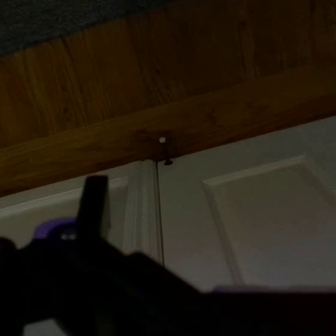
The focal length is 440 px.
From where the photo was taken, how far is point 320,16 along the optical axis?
1153 millimetres

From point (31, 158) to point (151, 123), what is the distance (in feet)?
1.19

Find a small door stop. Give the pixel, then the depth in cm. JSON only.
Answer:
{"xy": [165, 150], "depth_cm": 120.7}

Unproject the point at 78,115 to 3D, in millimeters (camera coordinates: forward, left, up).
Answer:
(1210, 251, 146)

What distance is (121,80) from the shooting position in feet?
3.88

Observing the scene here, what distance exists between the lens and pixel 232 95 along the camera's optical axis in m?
1.21

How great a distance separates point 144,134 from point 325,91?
514 mm

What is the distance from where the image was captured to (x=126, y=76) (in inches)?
46.40

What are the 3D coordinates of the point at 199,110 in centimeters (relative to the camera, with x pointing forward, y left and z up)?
(122.2, -8.7, 16.2)

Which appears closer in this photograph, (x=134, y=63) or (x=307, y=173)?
(x=307, y=173)

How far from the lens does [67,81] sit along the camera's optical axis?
117.3 cm

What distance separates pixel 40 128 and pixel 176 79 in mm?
405

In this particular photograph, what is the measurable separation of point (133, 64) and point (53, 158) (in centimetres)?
35.6

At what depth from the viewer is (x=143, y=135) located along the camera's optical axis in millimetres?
1240

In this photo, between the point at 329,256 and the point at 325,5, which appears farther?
the point at 325,5

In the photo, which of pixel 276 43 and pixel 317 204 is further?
pixel 276 43

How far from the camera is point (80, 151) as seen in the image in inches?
49.09

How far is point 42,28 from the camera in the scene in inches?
44.01
